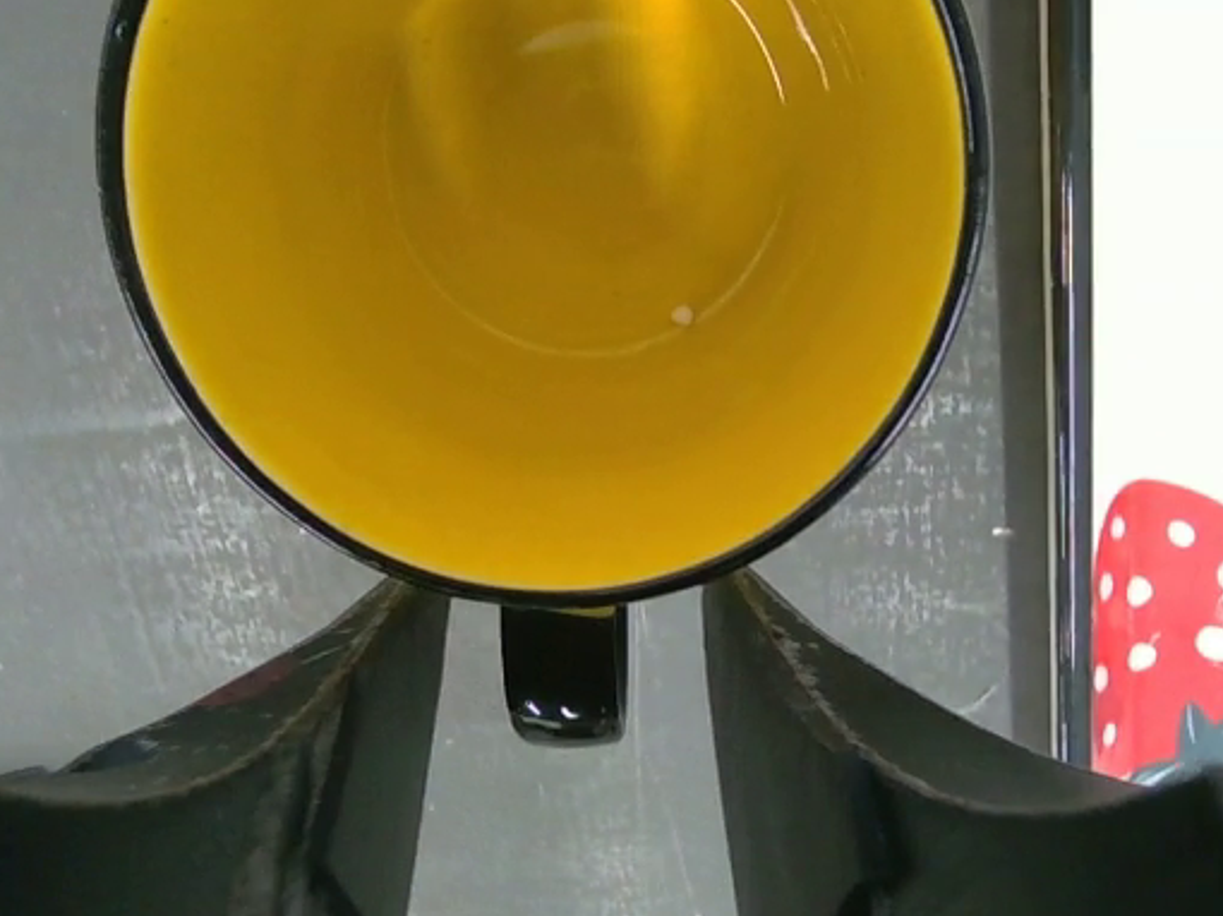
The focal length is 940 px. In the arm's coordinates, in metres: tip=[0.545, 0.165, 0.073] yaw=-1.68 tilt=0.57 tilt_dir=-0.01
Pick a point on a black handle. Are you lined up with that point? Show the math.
Black handle: pixel (564, 653)
Going straight down, the gripper lands at: (575, 571)
Gap right in the image ≈ 0.001 m
Gap up in the image ≈ 0.001 m
Image right, in the arm's axes = (cos(yaw), sin(yaw)) = (cos(-1.68), sin(-1.68)) = (-0.109, -0.994)
Image up, in the arm's axes = (-sin(yaw), cos(yaw)) = (0.994, -0.109)
Move = gap right × image right + gap up × image up = 0.001 × (-0.109, -0.994) + 0.001 × (0.994, -0.109) = (0.001, -0.001) m
Goal = tip + move = (0.545, 0.165) + (0.001, -0.001) = (0.546, 0.164) m
Length of the move = √(0.001² + (-0.001)²) = 0.001 m
Lined up (within 0.02 m)? 0.001 < 0.02, so yes
